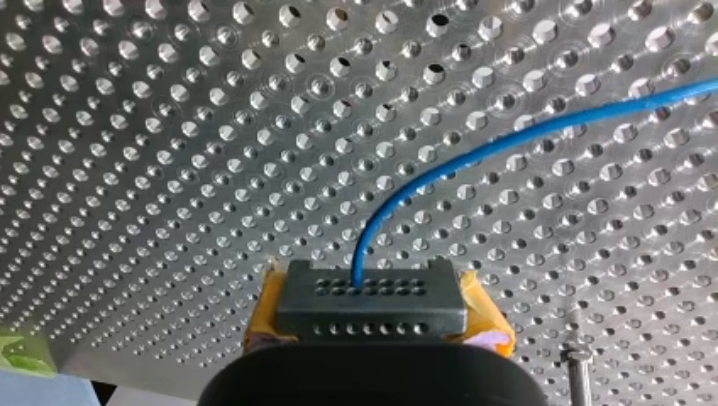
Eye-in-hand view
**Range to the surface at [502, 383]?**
It's 3.0 in away.

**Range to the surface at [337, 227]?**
It's 11.1 in away.

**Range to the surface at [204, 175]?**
It's 10.9 in away.

